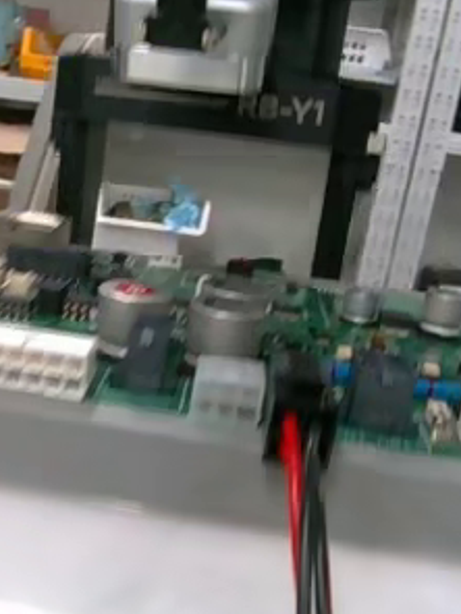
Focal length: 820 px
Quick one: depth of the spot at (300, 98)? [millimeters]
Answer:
276
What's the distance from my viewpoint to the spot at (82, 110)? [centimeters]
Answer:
29.4
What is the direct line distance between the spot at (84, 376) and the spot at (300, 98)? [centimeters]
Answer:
14.2
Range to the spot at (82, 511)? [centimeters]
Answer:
17.6
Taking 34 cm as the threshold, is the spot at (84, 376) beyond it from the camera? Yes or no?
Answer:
no
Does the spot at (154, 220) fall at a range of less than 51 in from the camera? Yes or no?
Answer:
no
